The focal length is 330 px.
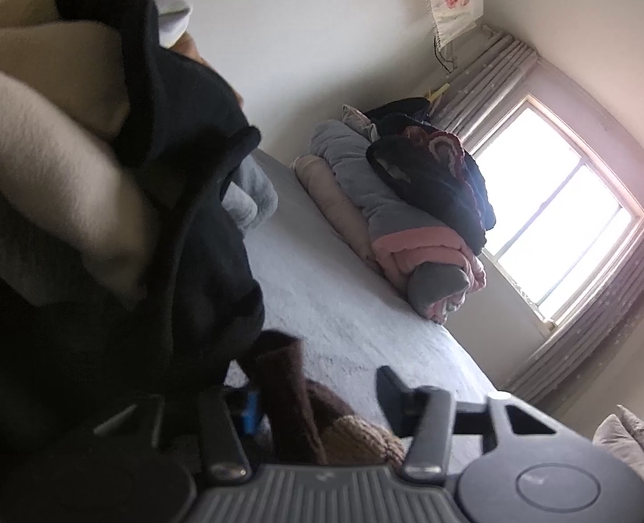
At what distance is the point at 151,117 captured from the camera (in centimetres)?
9.0

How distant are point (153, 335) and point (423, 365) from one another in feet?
1.762

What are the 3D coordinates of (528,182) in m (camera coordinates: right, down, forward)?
(1.586, -0.653, 2.181)

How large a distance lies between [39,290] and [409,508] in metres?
0.128

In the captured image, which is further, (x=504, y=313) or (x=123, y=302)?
(x=504, y=313)

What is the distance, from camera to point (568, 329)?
5.706ft

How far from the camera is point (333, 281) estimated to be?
516mm

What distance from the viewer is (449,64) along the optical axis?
85.22 inches

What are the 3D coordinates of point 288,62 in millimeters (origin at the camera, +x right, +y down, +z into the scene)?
(-172, -1044, 1518)

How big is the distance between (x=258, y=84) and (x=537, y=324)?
2286mm

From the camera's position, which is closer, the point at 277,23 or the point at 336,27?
the point at 277,23

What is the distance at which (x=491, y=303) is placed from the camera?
82.47 inches

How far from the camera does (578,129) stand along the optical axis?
1.913 metres

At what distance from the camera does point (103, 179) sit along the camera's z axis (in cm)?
8.4

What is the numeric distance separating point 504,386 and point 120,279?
232.1 centimetres

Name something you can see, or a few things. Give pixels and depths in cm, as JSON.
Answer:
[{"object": "brown sock", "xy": [292, 408], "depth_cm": 11.2}]

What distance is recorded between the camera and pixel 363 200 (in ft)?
3.065

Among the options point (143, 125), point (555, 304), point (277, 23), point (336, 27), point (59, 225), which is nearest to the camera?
point (59, 225)
